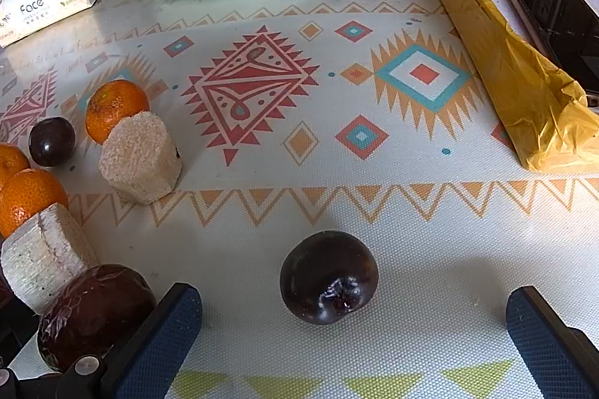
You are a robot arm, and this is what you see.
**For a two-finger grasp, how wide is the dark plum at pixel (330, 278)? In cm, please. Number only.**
2.9

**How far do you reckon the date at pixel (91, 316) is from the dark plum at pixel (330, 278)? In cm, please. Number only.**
7.3

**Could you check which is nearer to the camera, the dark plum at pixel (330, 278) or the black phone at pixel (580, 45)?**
dark plum

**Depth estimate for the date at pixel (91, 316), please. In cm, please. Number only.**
8.1

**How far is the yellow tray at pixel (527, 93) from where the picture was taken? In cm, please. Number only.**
13.3

